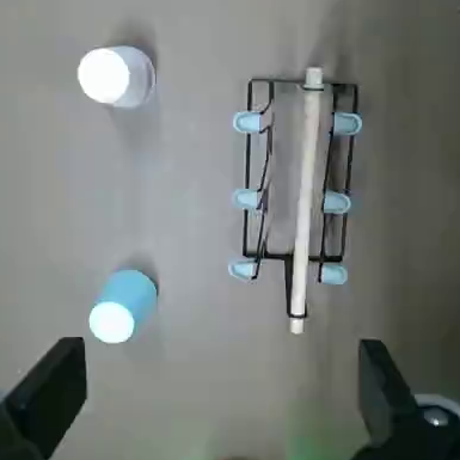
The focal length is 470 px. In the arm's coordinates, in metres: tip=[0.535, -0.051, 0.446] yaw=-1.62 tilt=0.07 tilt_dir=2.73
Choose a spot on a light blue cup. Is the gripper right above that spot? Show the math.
Light blue cup: pixel (126, 302)
Spot straight below the gripper: (253, 189)
Error right in the picture ≈ -0.159 m
Error up in the picture ≈ -0.157 m
Picture right, in the arm's axes = (cos(yaw), sin(yaw)) = (cos(-1.62), sin(-1.62)) = (-0.049, -0.999)
Picture up, in the arm's axes = (-sin(yaw), cos(yaw)) = (0.999, -0.049)
Move = error right × picture right + error up × picture up = -0.159 × (-0.049, -0.999) + (-0.157) × (0.999, -0.049) = (-0.149, 0.167) m
Target = tip + move = (0.535, -0.051) + (-0.149, 0.167) = (0.386, 0.116) m
Length of the move = √((-0.149)² + 0.167²) = 0.224 m
Lined up (within 0.02 m)? 0.224 ≥ 0.02, so no
